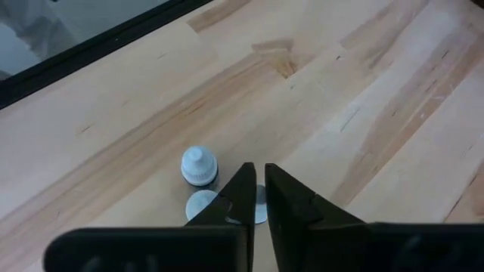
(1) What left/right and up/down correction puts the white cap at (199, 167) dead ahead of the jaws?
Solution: You point straight at the white cap at (199, 167) after moving 1.1 inches left and 0.2 inches up.
